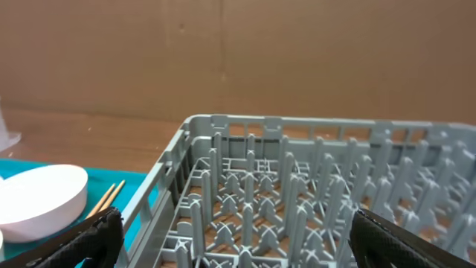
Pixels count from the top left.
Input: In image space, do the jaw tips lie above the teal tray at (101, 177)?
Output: no
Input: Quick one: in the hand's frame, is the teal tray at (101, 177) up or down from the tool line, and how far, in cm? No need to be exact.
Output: down: 18cm
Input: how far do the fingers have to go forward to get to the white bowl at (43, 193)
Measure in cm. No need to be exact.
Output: about 22cm
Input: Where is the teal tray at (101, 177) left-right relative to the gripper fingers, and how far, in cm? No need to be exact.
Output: left: 24cm
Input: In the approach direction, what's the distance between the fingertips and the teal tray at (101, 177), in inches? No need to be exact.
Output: about 11in
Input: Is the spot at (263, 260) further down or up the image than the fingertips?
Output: down
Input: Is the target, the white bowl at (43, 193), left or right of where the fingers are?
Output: left
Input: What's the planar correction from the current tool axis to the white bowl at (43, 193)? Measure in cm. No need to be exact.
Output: left: 30cm, down: 17cm
